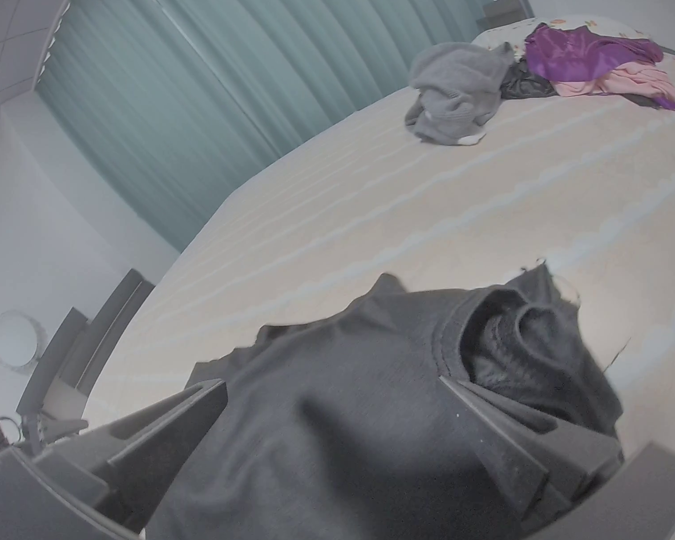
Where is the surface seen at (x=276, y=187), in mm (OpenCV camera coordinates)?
(-175, -240, 638)

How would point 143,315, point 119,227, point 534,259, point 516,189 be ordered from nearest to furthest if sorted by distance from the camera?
point 534,259, point 516,189, point 143,315, point 119,227

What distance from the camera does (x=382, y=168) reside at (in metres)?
0.332

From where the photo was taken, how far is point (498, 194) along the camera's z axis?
174 millimetres

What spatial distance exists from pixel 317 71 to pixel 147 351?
153.9 cm

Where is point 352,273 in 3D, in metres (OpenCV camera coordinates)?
(0.013, 0.003, 0.210)

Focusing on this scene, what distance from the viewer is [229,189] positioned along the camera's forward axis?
5.517 feet

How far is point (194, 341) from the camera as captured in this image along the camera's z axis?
0.941 feet

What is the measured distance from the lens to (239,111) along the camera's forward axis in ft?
4.118

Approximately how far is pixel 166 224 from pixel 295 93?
1.791m

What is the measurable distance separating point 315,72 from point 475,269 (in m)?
1.514

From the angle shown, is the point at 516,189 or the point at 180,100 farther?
the point at 180,100

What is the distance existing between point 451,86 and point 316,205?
0.267m

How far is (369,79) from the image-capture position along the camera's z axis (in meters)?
1.114

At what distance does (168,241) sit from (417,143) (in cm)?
263.5

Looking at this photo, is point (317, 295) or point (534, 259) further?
point (317, 295)

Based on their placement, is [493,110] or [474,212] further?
[493,110]

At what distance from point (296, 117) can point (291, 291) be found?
1.458 m

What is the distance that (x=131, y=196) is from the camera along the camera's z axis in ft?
5.635

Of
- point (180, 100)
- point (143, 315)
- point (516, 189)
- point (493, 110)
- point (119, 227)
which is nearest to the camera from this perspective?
point (516, 189)

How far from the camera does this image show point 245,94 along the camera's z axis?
117.5 centimetres

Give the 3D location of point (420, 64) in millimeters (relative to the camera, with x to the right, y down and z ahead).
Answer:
(141, -337, 291)

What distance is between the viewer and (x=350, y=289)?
0.196 m
